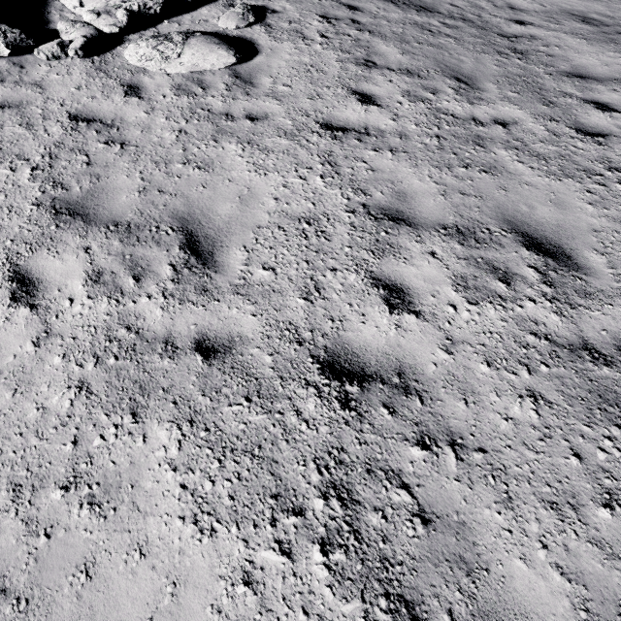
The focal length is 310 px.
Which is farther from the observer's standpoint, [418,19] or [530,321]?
[418,19]

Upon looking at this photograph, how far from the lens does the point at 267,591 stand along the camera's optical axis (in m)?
2.06

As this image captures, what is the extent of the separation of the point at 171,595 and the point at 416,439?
206 centimetres

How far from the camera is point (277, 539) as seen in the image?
2205 mm

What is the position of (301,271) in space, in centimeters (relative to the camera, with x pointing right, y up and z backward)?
(-11, 45, -356)

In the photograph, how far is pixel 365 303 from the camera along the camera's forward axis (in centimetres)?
333

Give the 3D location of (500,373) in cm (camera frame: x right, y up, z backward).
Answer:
(176, -58, -288)

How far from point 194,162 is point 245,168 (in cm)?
81

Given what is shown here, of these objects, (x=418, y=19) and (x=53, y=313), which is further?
(x=418, y=19)

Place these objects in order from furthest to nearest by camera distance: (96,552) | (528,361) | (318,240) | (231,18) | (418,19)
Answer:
(418,19)
(231,18)
(318,240)
(528,361)
(96,552)

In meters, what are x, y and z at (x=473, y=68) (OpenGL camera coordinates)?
(3.20, 4.77, -6.12)

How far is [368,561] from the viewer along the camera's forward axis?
2.12m

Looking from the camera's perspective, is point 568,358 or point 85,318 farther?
point 85,318

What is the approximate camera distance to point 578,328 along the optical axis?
311cm

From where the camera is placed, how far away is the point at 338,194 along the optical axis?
4195 millimetres

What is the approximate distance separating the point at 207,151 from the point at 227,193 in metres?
1.06

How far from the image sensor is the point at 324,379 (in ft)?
9.46

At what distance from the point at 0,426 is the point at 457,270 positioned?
185 inches

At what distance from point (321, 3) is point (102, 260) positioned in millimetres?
8442

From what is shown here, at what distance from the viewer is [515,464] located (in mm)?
2441

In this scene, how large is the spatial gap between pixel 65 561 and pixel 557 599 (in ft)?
11.0

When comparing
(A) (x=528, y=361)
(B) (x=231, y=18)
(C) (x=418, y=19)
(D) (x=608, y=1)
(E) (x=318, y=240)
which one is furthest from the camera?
(D) (x=608, y=1)

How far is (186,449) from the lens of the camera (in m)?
2.57
